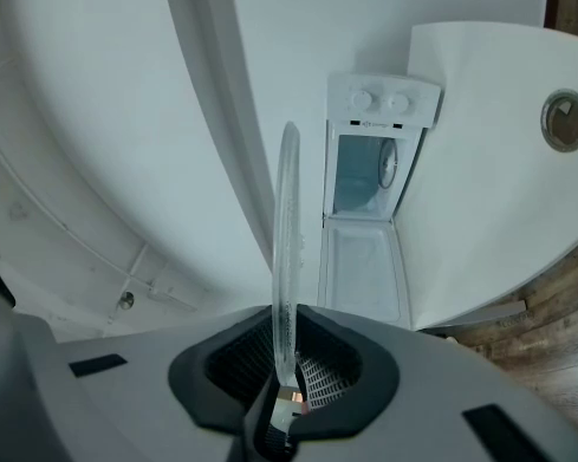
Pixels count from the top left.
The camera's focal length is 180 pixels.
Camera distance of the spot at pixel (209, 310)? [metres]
roughly 3.03 meters

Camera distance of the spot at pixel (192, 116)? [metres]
roughly 0.59 meters

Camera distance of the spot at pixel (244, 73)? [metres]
roughly 0.54 meters

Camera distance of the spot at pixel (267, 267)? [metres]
roughly 1.69 meters

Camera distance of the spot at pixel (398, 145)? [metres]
roughly 0.43 meters

